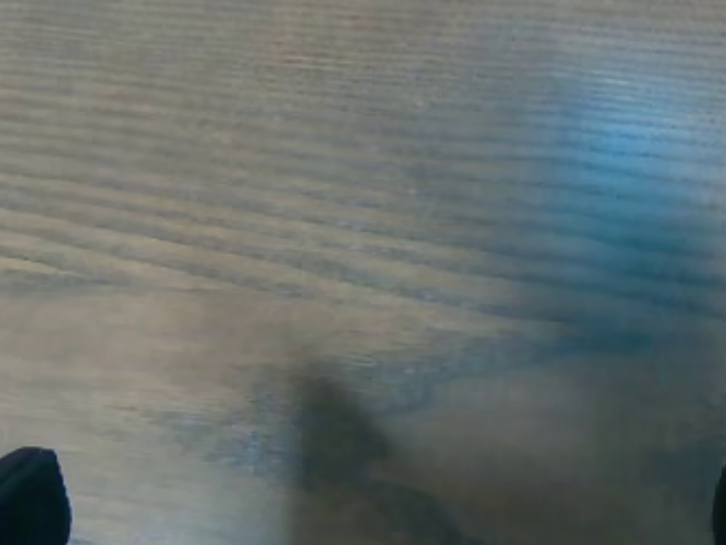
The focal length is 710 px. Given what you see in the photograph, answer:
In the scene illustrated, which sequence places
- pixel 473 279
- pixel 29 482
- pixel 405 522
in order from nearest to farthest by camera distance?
pixel 29 482
pixel 405 522
pixel 473 279

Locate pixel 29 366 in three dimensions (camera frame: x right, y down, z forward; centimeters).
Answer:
(-8.9, 2.5, 19.3)

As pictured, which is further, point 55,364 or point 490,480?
point 55,364

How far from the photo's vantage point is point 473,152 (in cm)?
20.4

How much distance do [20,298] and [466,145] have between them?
5.28 inches

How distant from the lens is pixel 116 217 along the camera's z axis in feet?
0.684

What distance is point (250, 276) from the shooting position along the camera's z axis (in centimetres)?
19.6

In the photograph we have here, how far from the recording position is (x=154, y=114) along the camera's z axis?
0.728ft

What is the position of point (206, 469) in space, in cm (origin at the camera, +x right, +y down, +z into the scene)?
(-3.8, 4.8, 17.8)

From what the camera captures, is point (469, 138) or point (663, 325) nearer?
point (663, 325)

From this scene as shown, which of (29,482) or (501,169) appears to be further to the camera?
(501,169)

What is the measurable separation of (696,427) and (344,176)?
0.112 m

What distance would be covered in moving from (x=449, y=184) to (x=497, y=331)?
0.045 metres

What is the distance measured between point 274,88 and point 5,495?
0.158 m

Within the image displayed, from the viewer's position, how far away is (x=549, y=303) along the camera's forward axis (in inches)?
7.23

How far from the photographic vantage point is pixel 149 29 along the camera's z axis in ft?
0.776

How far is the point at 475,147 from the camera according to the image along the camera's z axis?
204 millimetres

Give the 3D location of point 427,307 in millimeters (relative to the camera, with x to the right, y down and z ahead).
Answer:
(17, 9, 187)

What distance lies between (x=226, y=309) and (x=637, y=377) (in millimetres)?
107

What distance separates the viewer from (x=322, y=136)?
8.33 inches

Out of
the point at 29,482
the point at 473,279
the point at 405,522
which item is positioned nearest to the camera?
the point at 29,482

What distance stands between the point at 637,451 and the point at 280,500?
8.5 cm

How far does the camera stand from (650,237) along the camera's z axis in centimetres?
18.7
